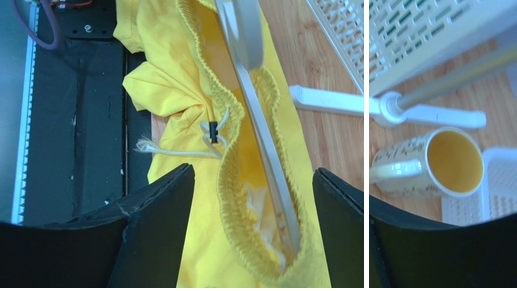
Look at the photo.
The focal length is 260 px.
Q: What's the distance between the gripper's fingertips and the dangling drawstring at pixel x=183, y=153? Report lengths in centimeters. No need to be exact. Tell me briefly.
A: About 22 centimetres.
